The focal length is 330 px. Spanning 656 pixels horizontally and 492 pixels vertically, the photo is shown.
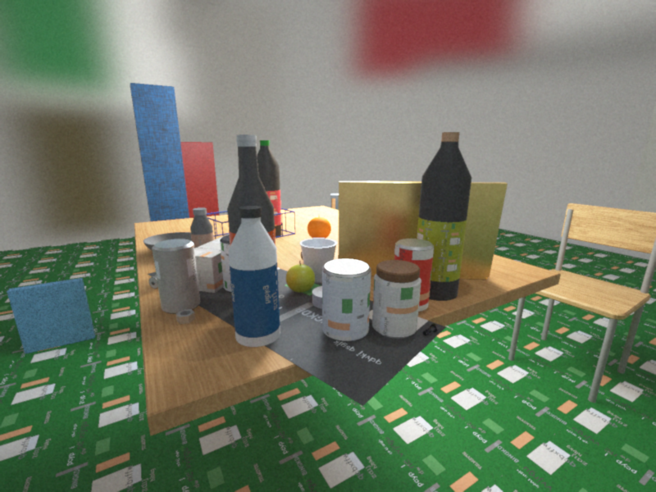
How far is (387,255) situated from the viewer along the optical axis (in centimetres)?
73.3

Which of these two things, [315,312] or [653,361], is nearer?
[315,312]

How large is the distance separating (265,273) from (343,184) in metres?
0.304

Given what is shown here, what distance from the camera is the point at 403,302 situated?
1.579ft

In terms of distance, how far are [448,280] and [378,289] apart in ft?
0.650

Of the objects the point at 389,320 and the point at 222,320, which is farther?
the point at 222,320

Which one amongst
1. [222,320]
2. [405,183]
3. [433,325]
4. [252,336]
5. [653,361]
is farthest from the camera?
[653,361]

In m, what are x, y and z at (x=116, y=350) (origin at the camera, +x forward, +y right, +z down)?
(1.921, -1.244, 0.614)

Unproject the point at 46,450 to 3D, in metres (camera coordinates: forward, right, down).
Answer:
(1.279, -1.101, 0.799)

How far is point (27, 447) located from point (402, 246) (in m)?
1.701

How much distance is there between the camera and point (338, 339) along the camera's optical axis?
491 mm

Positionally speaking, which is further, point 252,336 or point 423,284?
point 423,284

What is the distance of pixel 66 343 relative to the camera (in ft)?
6.480

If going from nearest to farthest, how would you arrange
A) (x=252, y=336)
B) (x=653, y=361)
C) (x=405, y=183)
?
(x=252, y=336) → (x=405, y=183) → (x=653, y=361)

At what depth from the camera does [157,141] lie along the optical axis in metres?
1.721

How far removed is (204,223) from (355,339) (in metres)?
0.484

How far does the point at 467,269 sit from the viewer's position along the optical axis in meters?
0.730

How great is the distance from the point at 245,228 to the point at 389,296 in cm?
22.9

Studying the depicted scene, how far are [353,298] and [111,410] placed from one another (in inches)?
62.13

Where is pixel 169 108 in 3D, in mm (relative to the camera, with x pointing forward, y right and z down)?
(1713, -831, -719)

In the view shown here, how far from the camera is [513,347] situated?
1812 mm

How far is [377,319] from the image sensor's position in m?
0.508

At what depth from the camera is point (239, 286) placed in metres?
0.459
